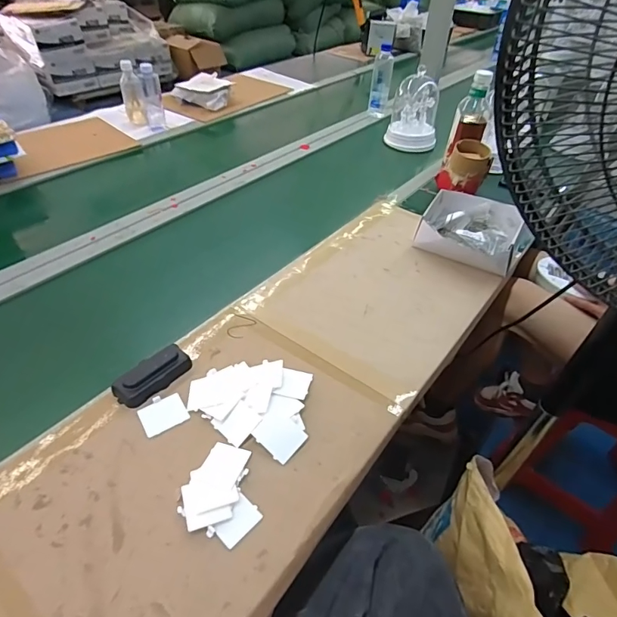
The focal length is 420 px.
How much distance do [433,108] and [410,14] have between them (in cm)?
145.1

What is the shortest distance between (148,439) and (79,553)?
5.33 inches

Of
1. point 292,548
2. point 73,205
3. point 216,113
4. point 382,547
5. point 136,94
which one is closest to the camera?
point 292,548

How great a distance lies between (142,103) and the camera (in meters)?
1.311

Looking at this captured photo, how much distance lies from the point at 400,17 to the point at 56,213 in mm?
2124

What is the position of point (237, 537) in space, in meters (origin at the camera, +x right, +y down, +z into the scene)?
(-0.076, 0.244, 0.451)

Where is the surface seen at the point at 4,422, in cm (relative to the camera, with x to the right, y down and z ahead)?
(-55.9, 21.0, 77.9)

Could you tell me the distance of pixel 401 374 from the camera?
63.6 cm

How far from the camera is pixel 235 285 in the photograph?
87.3 centimetres

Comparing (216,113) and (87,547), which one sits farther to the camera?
(216,113)

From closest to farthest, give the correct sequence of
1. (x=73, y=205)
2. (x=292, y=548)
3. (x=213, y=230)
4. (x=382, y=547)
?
1. (x=292, y=548)
2. (x=382, y=547)
3. (x=213, y=230)
4. (x=73, y=205)

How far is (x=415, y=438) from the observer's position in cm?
120.0

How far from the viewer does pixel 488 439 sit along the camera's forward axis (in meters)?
1.359

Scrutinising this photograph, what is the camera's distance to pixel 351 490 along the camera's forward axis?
1.653 ft

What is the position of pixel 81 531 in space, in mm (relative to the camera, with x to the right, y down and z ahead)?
(-244, 240, 454)

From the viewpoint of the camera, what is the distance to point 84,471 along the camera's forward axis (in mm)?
503

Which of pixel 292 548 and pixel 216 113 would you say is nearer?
pixel 292 548

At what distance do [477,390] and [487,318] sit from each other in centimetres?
53.1

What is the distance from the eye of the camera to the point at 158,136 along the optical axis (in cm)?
130.4

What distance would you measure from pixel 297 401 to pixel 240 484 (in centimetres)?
12.9

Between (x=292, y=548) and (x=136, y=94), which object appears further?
(x=136, y=94)

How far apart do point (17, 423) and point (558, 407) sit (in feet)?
3.050

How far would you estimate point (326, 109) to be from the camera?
2264 millimetres
